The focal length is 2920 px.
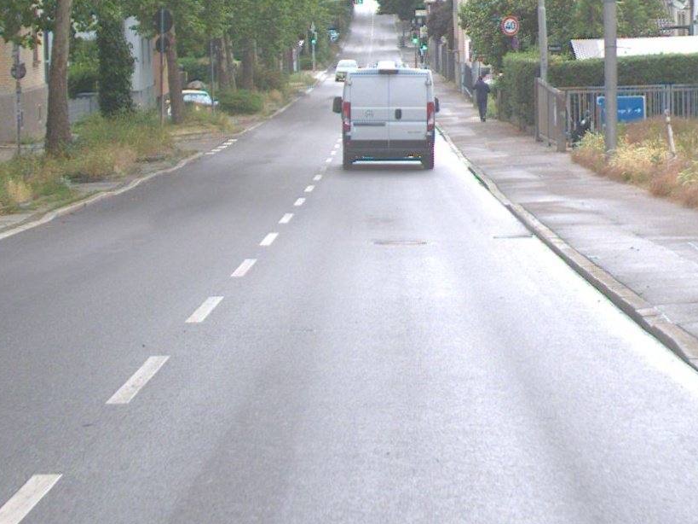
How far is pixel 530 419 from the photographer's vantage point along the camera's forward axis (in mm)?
14687

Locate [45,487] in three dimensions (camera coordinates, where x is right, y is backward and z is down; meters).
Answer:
(-1.25, -12.11, 0.92)

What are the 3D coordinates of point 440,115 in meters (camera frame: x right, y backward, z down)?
(1.97, -63.33, -3.15)

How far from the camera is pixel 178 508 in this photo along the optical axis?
455 inches

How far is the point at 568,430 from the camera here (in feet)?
46.8

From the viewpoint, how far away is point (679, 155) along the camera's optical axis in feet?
166

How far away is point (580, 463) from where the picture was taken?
1291cm

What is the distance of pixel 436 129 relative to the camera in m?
63.3

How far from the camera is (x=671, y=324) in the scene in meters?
20.5

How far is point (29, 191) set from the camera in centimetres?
4238

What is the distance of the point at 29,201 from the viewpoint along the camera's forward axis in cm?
4199

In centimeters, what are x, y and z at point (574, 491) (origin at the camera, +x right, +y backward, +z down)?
(92, -1192, 93)
